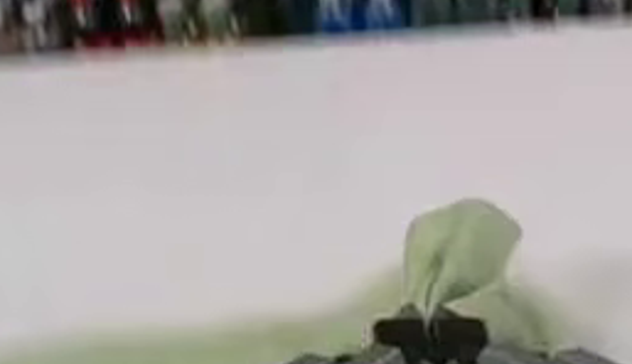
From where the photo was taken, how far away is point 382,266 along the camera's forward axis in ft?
1.153

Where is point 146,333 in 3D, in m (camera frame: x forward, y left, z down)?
(0.333, 0.066, 0.060)

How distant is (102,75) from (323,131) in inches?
7.17

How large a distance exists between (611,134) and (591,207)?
0.231 ft

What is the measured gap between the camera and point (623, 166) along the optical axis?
1.279 ft

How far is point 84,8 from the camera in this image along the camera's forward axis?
1324mm

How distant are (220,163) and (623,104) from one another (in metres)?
0.228

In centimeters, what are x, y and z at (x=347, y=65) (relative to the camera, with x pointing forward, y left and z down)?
(52.6, -2.2, -7.6)

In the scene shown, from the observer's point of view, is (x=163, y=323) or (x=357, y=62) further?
(x=357, y=62)

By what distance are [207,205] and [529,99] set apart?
0.637ft

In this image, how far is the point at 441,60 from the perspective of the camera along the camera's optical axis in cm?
51.4

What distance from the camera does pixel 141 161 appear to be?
0.455 meters

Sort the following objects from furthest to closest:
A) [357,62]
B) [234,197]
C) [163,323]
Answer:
[357,62]
[234,197]
[163,323]

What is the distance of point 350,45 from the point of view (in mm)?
548

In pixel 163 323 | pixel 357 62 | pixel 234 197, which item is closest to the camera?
pixel 163 323

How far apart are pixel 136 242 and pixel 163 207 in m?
0.028

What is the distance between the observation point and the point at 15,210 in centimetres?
43.0

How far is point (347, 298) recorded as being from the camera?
0.337 m

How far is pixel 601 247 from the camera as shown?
1.120 feet

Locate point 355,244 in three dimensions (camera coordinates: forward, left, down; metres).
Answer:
(0.367, -0.019, 0.028)

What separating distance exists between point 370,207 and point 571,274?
0.341ft

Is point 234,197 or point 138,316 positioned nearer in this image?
point 138,316
